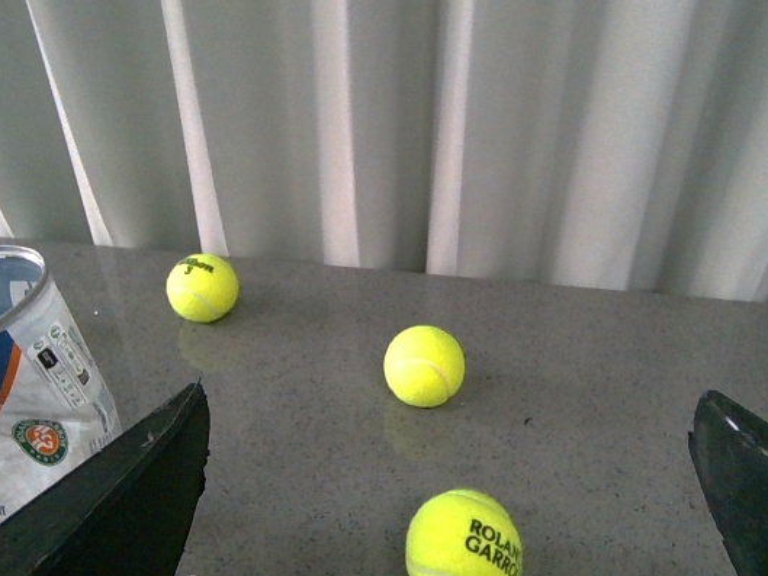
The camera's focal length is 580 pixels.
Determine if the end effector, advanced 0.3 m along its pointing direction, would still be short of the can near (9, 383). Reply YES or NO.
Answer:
NO
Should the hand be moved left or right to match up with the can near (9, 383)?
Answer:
It's left for the can near (9, 383).
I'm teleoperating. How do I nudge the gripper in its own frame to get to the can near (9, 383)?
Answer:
Go 0.184 m to the left, 0.104 m down and 0.124 m forward.
